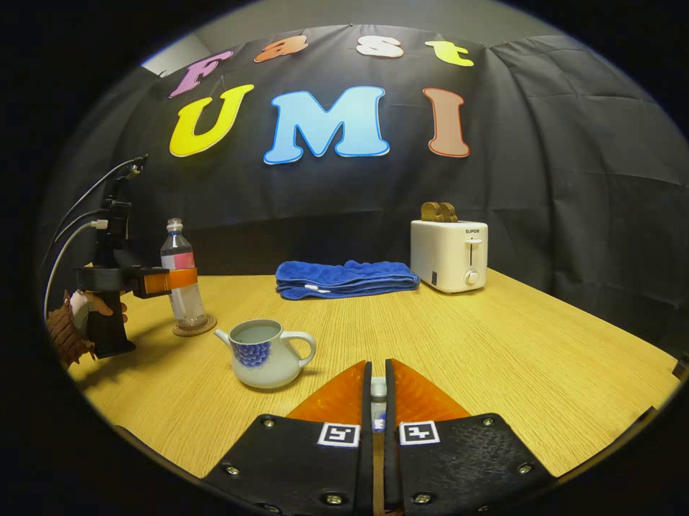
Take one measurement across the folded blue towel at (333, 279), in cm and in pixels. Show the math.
Actual size ≈ 33.7 cm
Edges: (276, 280), (419, 279)
Size in pixels = √((419 − 276)² + (280 − 279)²) = 143 px
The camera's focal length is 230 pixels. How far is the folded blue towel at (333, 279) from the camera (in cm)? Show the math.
Depth = focal length × actual size / size in pixels = 230 × 33.7 / 143 = 54.2 cm
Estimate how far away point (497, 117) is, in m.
0.598
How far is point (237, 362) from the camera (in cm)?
17.4
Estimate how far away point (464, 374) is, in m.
0.205
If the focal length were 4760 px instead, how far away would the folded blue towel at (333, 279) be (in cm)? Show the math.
Depth = focal length × actual size / size in pixels = 4760 × 33.7 / 143 = 1121.8 cm
